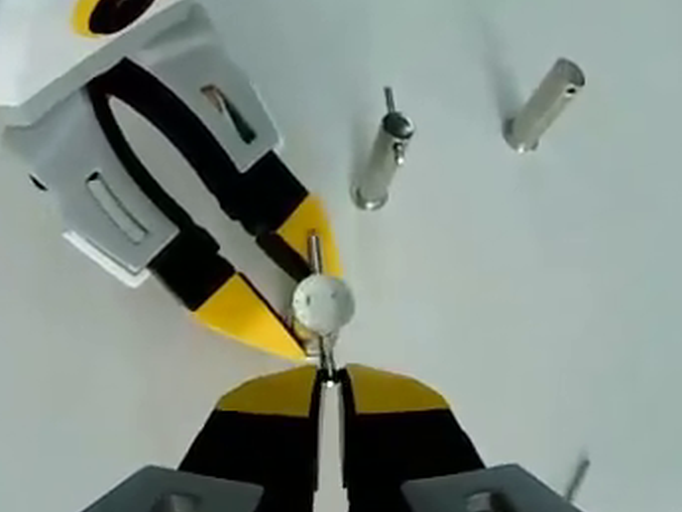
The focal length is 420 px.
Question: I wonder if the point at column 225, row 78 is further away from the camera than the point at column 417, row 114.
Answer: no

Question: For my depth test, please say which of the point at column 607, row 376 and the point at column 302, row 0 is the farther object. Tell me briefly.
Answer: the point at column 302, row 0

Question: What's the depth to the point at column 133, row 38? Answer in a sentence.
Answer: The depth is 10.4 cm.

Question: Straight-line distance, the point at column 225, row 78 to the point at column 417, row 114? Tell me briefly.
Answer: Just about 13.4 cm.

